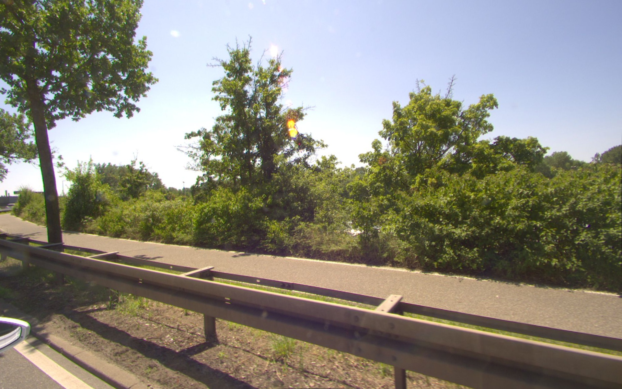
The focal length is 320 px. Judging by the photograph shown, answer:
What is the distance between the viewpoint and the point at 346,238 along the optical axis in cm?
664

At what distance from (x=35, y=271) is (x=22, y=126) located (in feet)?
47.0

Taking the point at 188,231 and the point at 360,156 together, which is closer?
the point at 360,156

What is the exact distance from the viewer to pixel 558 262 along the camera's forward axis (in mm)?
4459

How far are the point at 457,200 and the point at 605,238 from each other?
199cm

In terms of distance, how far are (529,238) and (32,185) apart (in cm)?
4090

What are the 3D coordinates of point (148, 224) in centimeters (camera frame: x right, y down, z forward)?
(-564, 80, 1101)

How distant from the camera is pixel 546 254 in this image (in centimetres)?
466

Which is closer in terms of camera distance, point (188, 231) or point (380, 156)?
point (380, 156)

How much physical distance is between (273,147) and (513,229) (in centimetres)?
753

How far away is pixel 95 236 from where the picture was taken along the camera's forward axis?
12384 millimetres

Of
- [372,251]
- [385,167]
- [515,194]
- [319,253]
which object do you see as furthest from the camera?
[385,167]

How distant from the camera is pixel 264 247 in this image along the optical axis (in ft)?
24.9

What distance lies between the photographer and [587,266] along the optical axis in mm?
4641

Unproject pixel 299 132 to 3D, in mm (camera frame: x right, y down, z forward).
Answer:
(-408, -2220, 10779)

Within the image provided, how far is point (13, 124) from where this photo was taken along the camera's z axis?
43.6 feet

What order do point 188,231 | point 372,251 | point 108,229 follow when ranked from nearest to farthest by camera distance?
1. point 372,251
2. point 188,231
3. point 108,229

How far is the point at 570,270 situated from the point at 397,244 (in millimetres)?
2572

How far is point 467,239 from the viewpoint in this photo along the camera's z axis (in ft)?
17.9

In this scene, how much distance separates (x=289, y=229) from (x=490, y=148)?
511 cm

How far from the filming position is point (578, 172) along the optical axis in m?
6.07

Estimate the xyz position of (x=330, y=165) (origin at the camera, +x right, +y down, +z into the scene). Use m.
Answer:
(0.61, -1.09, 10.27)
